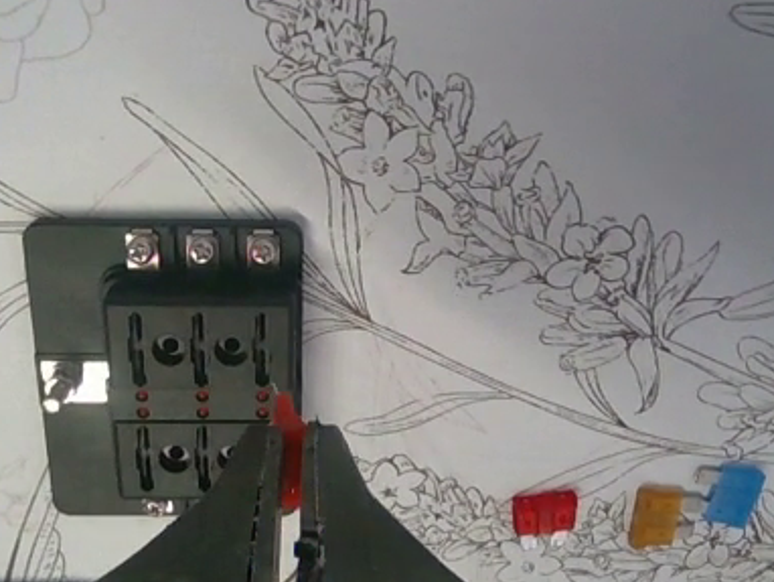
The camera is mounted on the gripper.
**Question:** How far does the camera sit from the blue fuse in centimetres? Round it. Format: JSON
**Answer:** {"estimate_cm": 23}

